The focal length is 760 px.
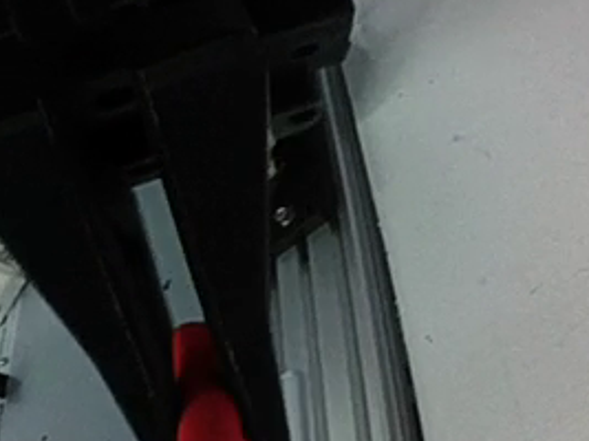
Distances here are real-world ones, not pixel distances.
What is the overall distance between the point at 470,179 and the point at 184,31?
1.096ft

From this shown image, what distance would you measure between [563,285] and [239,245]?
27.1cm

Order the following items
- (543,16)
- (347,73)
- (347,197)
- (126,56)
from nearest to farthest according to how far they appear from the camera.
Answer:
1. (126,56)
2. (543,16)
3. (347,197)
4. (347,73)

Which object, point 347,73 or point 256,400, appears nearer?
point 256,400

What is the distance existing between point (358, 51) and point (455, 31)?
0.101 metres

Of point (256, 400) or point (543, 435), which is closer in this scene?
point (256, 400)

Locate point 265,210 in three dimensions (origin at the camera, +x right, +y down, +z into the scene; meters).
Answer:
(-0.005, -0.002, 0.127)

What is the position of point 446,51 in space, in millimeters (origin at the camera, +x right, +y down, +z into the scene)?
(104, -113, 499)

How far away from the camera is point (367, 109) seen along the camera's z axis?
54.2cm

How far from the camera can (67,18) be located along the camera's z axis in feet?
0.406

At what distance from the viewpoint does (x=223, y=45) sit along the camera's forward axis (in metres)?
0.123

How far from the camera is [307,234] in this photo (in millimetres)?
512

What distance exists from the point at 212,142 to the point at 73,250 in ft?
0.097

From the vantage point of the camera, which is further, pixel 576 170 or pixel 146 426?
pixel 576 170

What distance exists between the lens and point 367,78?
55.9cm

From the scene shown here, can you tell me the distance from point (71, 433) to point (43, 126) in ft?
1.969

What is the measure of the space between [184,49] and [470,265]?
1.025ft

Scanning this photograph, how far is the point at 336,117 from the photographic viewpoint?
55.5cm

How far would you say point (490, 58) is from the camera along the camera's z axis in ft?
1.523

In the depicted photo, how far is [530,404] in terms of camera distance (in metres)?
0.342

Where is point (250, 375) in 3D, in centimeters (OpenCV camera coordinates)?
(-0.7, 2.7, 13.0)

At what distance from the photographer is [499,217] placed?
0.406m

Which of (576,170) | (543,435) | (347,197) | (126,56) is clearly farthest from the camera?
(347,197)
